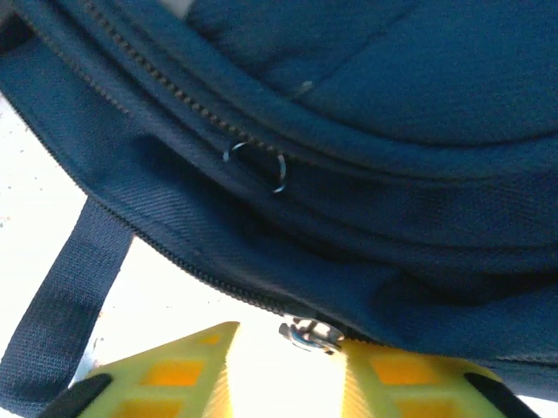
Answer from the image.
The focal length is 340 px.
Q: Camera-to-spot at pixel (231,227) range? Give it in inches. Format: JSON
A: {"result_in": 3.0}
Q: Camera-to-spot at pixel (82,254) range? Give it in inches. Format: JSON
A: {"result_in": 5.5}
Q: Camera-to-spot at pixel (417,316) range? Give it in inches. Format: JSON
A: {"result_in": 2.5}
